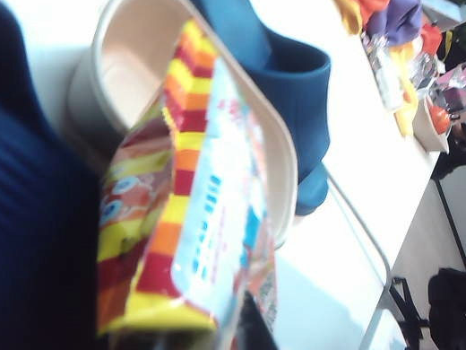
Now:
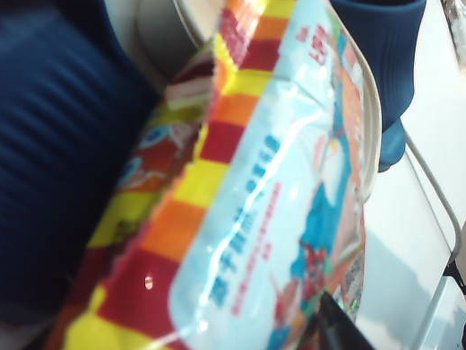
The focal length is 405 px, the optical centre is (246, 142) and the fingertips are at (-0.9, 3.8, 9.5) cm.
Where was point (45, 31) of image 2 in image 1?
out of view
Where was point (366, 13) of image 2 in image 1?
[277, 80]
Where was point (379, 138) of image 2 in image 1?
[294, 185]
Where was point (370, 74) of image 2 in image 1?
[284, 130]
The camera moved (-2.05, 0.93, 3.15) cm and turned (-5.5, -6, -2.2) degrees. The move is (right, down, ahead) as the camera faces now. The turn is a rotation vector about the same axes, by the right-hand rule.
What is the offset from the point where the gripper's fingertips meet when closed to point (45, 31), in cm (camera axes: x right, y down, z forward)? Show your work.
In image 1: out of view, so can't triangulate
Depth by eye ≈ 13.3 cm
Right of the camera = (x − centre x) × depth ÷ focal length = (45 − 246) × 13.3 ÷ 405 = -6.6 cm
Down from the camera = (y − centre y) × depth ÷ focal length = (31 − 142) × 13.3 ÷ 405 = -3.6 cm
Offset = (right, down, depth) − fingertips = (-6.6, -3.6, 13.3) − (-0.9, 3.8, 9.5) = (-5.7, -7.4, 3.8) cm
Is that point where the fingertips would close? no
